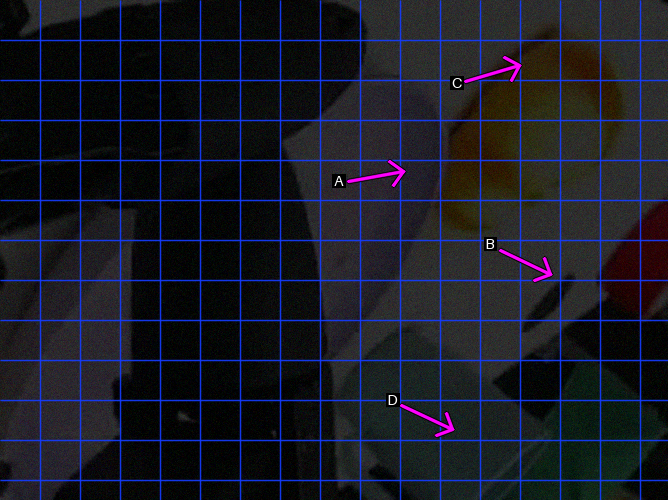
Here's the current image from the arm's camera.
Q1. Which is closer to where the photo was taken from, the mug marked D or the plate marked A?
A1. I'd say the plate.

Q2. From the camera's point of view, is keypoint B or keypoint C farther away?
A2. Keypoint B.

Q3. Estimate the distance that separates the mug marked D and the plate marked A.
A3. I'd say 194 millimetres.

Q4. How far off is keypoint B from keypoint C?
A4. Roughly 323 millimetres.

